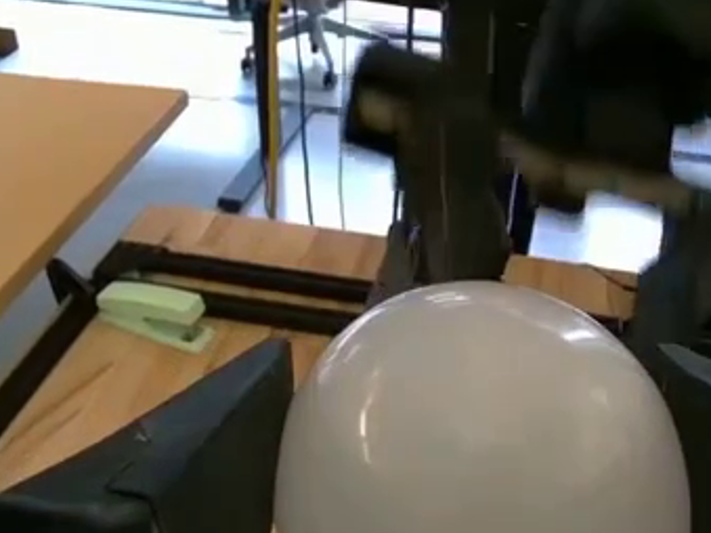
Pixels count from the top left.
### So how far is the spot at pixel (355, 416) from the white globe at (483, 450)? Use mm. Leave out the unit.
17

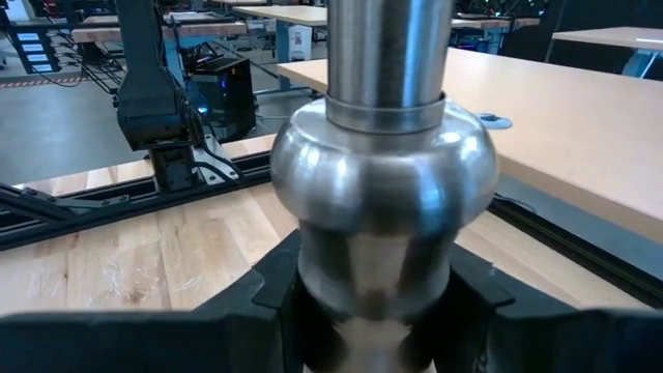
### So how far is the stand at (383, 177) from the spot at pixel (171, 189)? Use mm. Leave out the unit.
474

